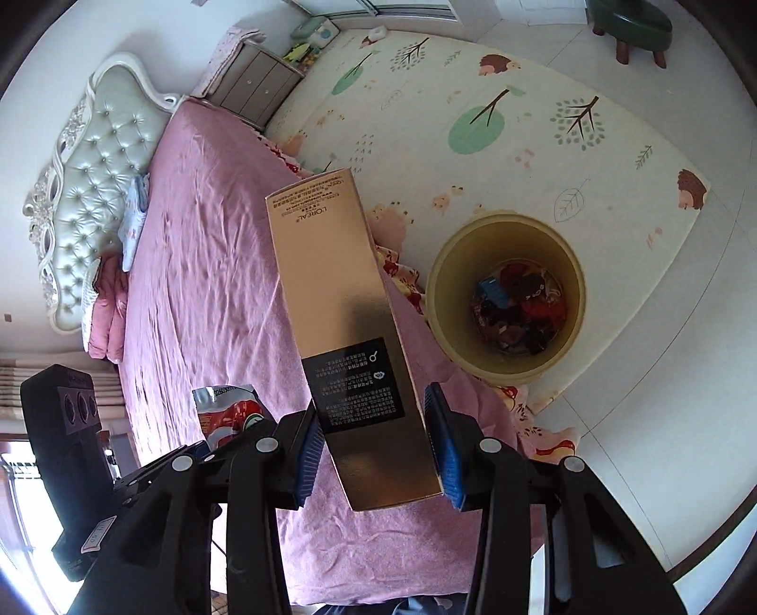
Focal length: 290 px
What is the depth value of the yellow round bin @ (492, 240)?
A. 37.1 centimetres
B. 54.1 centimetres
B. 54.1 centimetres
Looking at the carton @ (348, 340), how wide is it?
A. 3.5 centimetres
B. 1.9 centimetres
A. 3.5 centimetres
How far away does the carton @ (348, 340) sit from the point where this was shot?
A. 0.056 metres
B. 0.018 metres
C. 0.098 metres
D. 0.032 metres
C. 0.098 metres
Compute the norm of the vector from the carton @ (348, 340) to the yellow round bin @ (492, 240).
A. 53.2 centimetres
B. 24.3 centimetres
A. 53.2 centimetres
